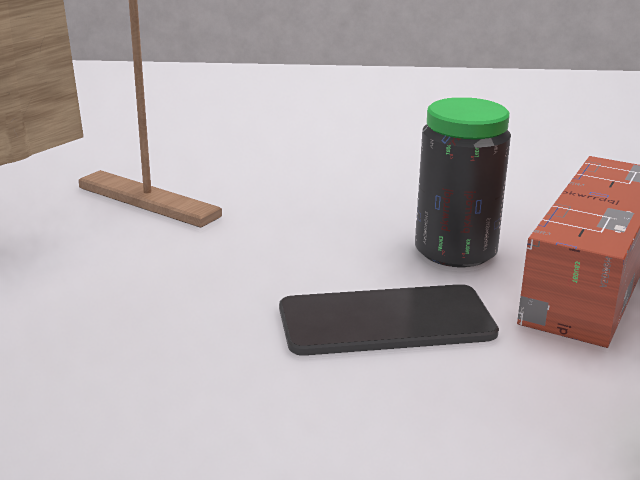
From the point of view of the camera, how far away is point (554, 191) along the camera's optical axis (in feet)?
3.02

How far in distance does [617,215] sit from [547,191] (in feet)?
0.76

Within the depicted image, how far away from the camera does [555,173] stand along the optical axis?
96.4 cm

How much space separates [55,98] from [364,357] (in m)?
0.33

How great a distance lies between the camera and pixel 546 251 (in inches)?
25.62

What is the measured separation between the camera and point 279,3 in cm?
388.6

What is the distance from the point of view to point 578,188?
0.74m

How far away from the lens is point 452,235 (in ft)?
2.46

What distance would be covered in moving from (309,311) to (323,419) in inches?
4.78

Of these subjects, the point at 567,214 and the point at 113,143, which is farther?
the point at 113,143

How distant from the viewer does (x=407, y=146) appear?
1032 mm

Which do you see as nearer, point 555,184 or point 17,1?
point 17,1

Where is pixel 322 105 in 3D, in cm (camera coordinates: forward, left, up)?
(116.4, -0.3, 17.3)

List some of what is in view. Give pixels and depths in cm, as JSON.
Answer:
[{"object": "phone", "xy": [385, 319], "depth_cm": 67.5}, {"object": "box", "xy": [585, 255], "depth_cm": 63.8}]

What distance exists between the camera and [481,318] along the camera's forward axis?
678 mm

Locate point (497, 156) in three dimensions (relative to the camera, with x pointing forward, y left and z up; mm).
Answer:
(726, -142, 67)

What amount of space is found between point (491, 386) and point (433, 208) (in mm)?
186

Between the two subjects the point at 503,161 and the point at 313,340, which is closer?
the point at 313,340
